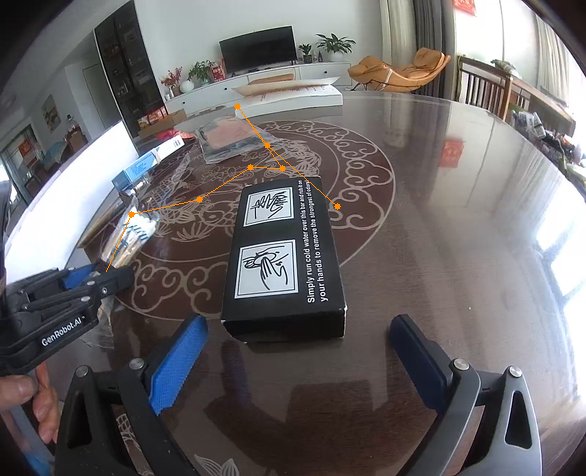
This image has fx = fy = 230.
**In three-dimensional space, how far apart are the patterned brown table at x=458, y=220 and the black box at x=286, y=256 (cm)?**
15.8

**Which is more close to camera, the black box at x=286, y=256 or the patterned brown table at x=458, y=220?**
black box

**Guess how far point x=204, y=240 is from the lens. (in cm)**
18.4

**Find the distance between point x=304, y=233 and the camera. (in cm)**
12.8

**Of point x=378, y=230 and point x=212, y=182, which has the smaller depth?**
point x=378, y=230

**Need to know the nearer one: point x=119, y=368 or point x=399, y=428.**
point x=399, y=428

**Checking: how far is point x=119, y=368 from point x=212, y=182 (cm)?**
21.6

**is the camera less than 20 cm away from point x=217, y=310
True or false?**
True.

